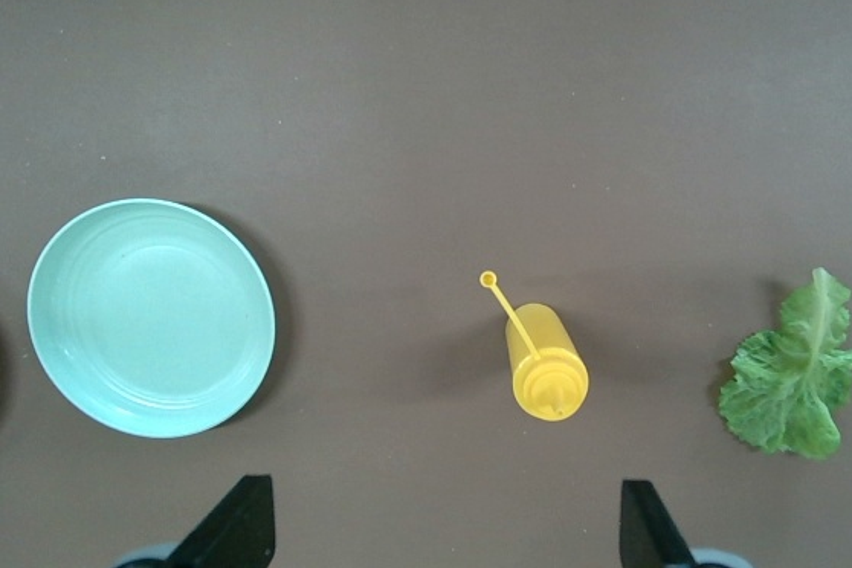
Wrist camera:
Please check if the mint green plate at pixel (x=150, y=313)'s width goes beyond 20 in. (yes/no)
No.
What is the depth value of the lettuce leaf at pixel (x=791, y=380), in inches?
Approx. 19.5 in.
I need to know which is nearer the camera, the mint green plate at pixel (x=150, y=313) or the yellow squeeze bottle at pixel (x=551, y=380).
The yellow squeeze bottle.
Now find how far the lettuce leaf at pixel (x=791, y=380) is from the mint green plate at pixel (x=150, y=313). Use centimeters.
Approx. 54.3 cm.
